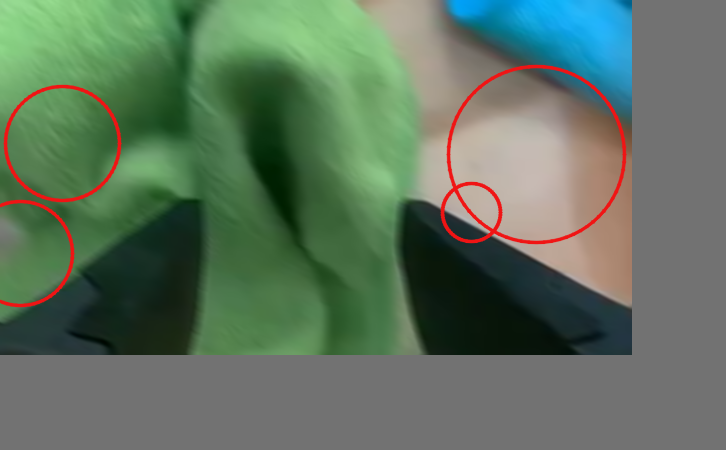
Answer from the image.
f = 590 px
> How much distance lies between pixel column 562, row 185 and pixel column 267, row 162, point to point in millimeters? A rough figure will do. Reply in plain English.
Going straight from pixel column 562, row 185 to pixel column 267, row 162 covers 144 mm.
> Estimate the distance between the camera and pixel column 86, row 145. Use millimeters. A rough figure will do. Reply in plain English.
The camera sees pixel column 86, row 145 at a depth of 135 mm.
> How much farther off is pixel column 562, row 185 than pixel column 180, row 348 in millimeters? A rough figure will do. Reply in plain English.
Subtracting the depth of pixel column 180, row 348 from that of pixel column 562, row 185 gives 151 mm.
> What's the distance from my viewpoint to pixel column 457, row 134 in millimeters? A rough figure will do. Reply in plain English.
The scene depth at pixel column 457, row 134 is 234 mm.
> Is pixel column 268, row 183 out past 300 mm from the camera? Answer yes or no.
no
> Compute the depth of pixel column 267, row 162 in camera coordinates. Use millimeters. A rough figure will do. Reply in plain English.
Pixel column 267, row 162 is at a depth of 141 mm.
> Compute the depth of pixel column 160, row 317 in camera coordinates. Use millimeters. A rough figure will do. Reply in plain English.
Looking through the camera, pixel column 160, row 317 is about 73 mm away.
